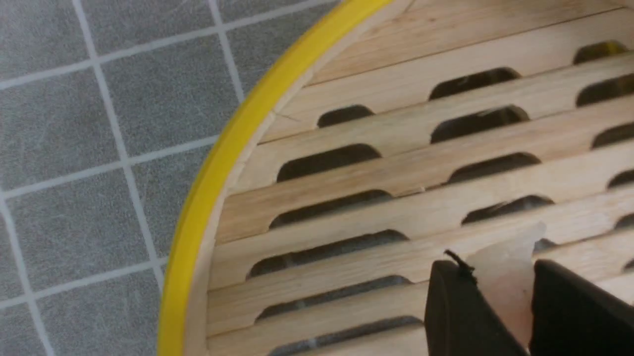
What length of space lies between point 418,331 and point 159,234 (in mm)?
97

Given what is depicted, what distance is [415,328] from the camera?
14.5cm

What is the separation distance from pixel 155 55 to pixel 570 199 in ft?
0.492

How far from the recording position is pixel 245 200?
13.8cm

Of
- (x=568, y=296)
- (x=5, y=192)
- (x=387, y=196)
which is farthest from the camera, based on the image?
(x=5, y=192)

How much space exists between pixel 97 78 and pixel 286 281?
0.334 ft

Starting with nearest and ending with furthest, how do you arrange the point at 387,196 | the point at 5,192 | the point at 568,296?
the point at 568,296 → the point at 387,196 → the point at 5,192

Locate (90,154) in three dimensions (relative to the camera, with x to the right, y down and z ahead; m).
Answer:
(-0.084, -0.011, 0.164)

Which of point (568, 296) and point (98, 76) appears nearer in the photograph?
point (568, 296)

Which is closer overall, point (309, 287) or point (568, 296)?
point (568, 296)

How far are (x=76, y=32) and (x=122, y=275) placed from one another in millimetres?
91

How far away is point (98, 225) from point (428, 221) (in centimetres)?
11.8

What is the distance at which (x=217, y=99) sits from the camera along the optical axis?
0.166 meters

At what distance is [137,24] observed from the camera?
165 mm

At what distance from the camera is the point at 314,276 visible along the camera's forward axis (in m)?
0.142

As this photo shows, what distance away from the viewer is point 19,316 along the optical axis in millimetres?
163

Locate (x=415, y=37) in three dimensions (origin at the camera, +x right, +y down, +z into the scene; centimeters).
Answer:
(2.9, -4.5, 13.7)

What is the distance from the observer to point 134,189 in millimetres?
165

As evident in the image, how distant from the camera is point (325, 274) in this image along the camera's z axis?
0.142 m

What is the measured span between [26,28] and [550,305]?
19.0 cm

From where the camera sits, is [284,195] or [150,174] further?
[150,174]

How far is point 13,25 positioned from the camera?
6.43 inches

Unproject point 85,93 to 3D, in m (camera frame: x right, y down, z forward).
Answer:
(-0.086, -0.033, 0.164)
